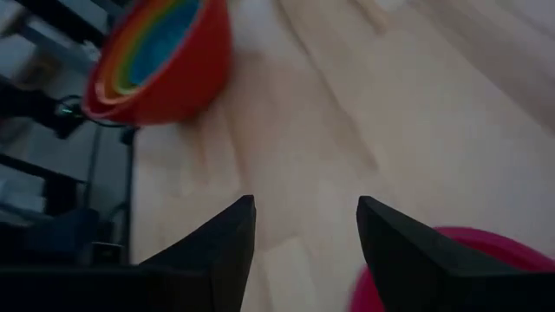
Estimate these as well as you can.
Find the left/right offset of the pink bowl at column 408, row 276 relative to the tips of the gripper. Approximately 2.2 cm to the right.
